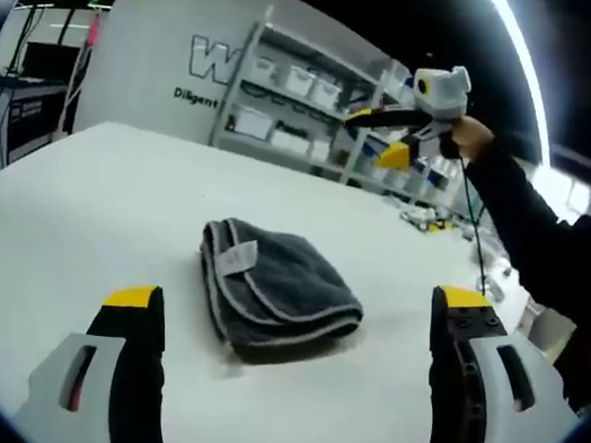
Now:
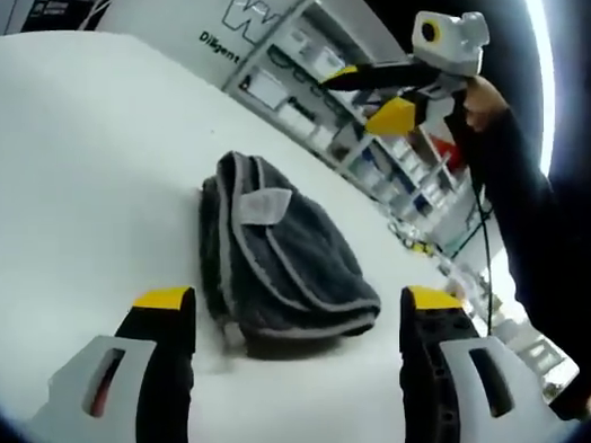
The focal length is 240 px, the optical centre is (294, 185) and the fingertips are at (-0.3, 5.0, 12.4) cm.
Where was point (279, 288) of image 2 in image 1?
[254, 313]
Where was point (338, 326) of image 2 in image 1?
[315, 331]
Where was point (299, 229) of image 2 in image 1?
[274, 265]
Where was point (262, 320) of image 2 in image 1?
[246, 337]
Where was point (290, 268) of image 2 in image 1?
[263, 298]
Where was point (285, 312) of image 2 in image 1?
[264, 329]
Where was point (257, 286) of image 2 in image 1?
[237, 315]
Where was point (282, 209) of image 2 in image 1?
[253, 256]
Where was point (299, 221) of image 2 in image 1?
[275, 258]
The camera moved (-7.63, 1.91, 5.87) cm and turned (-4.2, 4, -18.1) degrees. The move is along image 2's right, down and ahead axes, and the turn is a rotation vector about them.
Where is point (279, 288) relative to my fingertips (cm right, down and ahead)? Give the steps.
Same point in image 1: (254, 313)
Lens distortion: too large to triangulate
Depth ≈ 15.0 cm
Right of the camera ≈ -1.0 cm
Down from the camera ≈ 6.8 cm
Offset = (right, down, depth) - fingertips = (-1.0, 6.8, 15.0) - (-0.3, 5.0, 12.4) = (-0.7, 1.8, 2.6) cm
Would the fingertips close on that exact spot? no
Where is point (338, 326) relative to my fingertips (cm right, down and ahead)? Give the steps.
Same point in image 1: (315, 331)
Lens distortion: too large to triangulate
Depth ≈ 16.8 cm
Right of the camera ≈ 3.6 cm
Down from the camera ≈ 11.4 cm
Offset = (right, down, depth) - fingertips = (3.6, 11.4, 16.8) - (-0.3, 5.0, 12.4) = (3.9, 6.4, 4.4) cm
Would the fingertips close on that exact spot? no
